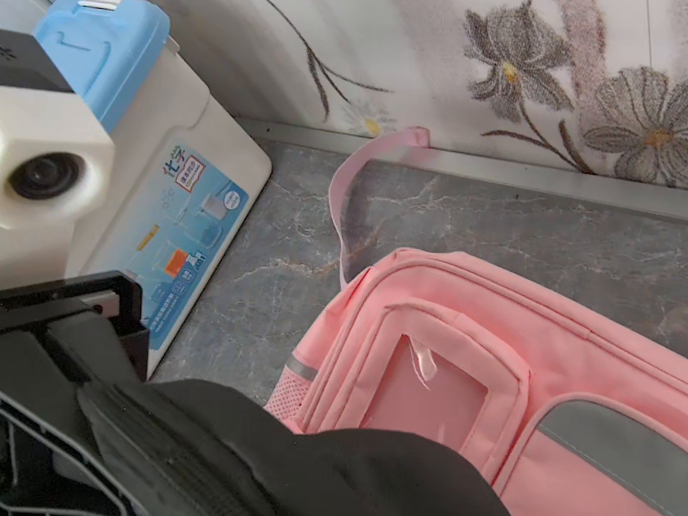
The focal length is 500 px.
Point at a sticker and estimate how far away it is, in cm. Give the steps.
Location: (183, 211)
Edge pixels: (118, 216), (209, 272)
Apparent size = √((209 - 118)² + (272 - 216)²) = 107 px
True size ≈ 10.1 cm
Distance from the camera = focal length · true size / apparent size = 500 · 10.1 / 107 = 47.2 cm
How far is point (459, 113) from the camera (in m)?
0.424
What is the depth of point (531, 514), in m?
0.264
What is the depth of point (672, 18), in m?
0.268
